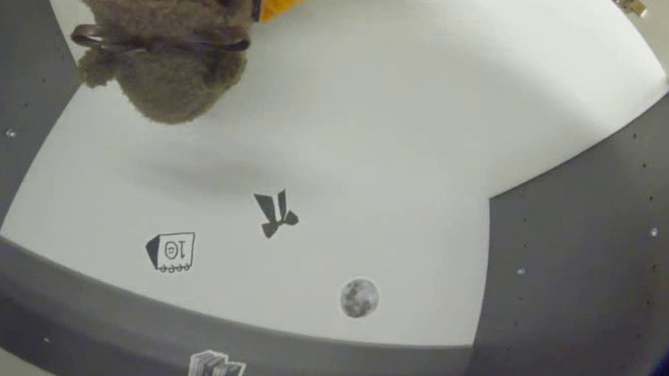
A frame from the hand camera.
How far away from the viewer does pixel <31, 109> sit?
17.8 centimetres, roughly.

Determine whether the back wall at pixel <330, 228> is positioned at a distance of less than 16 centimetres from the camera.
no

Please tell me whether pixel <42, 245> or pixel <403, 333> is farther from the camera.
Pixel <403, 333> sits farther back.

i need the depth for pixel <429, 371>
Its depth is about 28.5 centimetres.

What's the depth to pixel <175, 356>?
Somewhere near 21.5 centimetres.

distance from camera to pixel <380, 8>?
It's about 16.8 centimetres away.

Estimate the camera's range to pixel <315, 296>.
Its depth is about 27.5 centimetres.

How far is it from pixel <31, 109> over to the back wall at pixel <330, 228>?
Roughly 30.0 centimetres.

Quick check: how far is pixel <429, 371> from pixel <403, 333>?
They're about 6.9 centimetres apart.

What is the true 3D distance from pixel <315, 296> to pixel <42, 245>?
About 24.9 centimetres, straight-line.

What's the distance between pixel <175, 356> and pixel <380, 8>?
About 32.6 centimetres apart.

